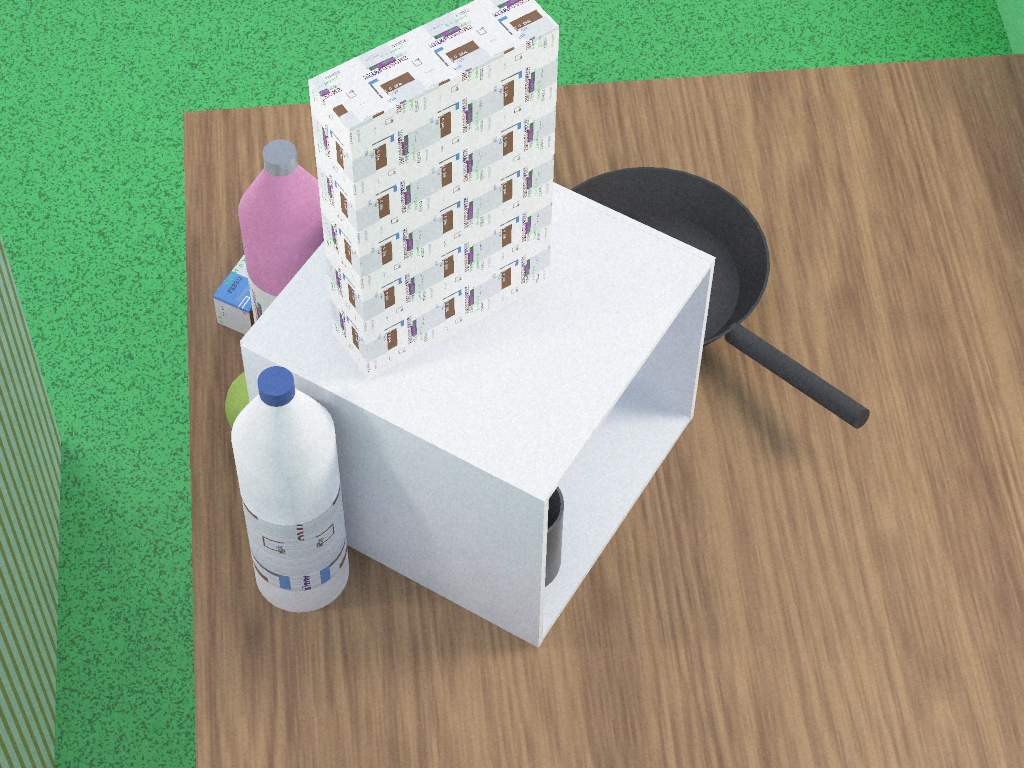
Query: The box @ 437,177: more than 1 m from the lens or not?
Result: yep
Query: Camera-to-bottle @ 291,494 range? Tell me briefly.
Result: Depth: 1.8 m.
Query: Is the point at 392,134 nearer than 4 m to the camera or not?
Result: yep
Query: How far into the scene is the point at 455,488, counting from the camera? Answer in a sentence.
Result: It's roughly 1.8 m from the lens.
